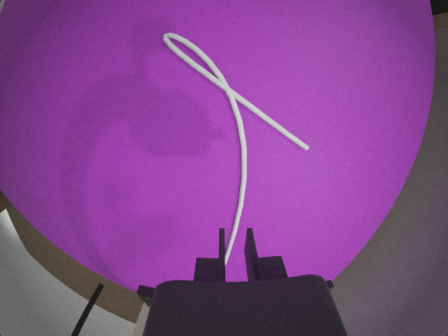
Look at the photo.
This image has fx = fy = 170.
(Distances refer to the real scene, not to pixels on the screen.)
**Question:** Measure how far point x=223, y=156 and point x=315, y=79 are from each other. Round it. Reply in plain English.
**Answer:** In the real scene, point x=223, y=156 and point x=315, y=79 are separated by 14 cm, point to point.

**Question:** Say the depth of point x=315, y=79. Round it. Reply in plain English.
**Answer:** Point x=315, y=79 appears at a camera distance of 17 cm.

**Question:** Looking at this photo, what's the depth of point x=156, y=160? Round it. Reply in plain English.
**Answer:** Seen from the camera, point x=156, y=160 lies at a depth of 21 cm.

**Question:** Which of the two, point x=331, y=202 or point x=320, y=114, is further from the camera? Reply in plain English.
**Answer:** Checking point x=331, y=202 against point x=320, y=114, the farther from the camera turns out to be point x=331, y=202.

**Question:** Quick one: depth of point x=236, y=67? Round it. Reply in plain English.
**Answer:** From where the picture was taken, point x=236, y=67 is about 17 cm away.

